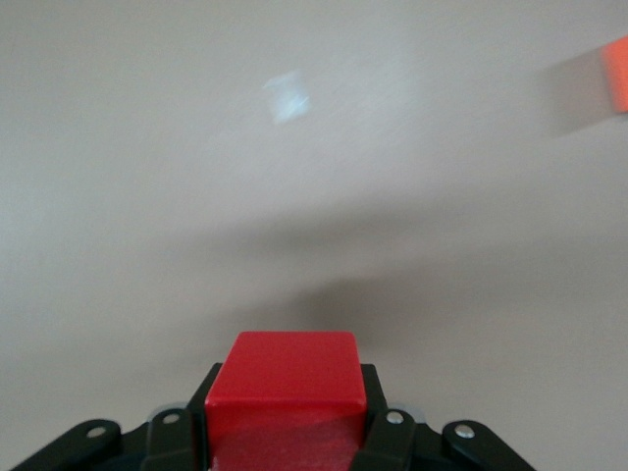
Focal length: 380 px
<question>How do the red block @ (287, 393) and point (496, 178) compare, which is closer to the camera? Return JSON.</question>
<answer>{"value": "red block @ (287, 393)"}</answer>
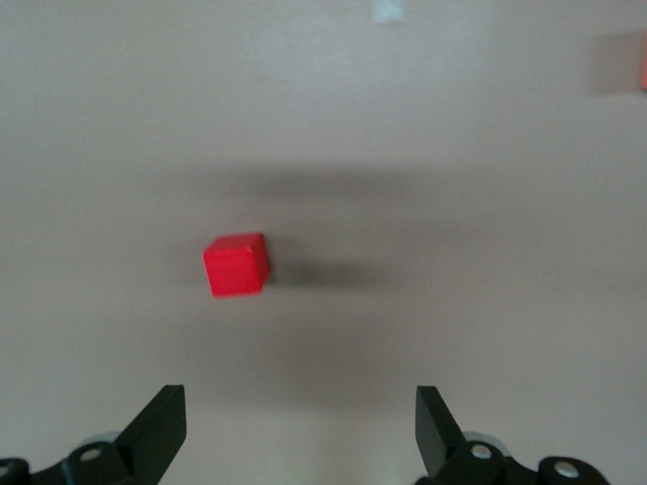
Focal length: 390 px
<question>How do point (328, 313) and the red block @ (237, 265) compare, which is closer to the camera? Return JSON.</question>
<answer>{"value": "red block @ (237, 265)"}</answer>
